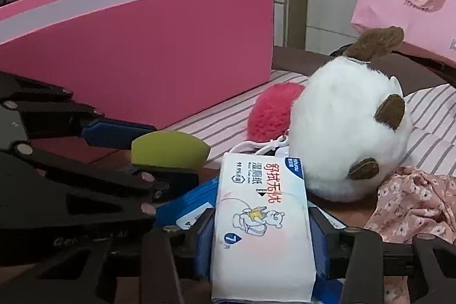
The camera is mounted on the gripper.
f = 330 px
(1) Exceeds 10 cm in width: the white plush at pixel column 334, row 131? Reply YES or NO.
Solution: NO
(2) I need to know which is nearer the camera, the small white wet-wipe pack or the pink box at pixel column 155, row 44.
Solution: the small white wet-wipe pack
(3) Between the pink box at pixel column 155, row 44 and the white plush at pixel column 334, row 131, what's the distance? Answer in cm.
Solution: 14.3 cm
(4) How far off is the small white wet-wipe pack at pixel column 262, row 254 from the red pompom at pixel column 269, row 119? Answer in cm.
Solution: 12.8 cm
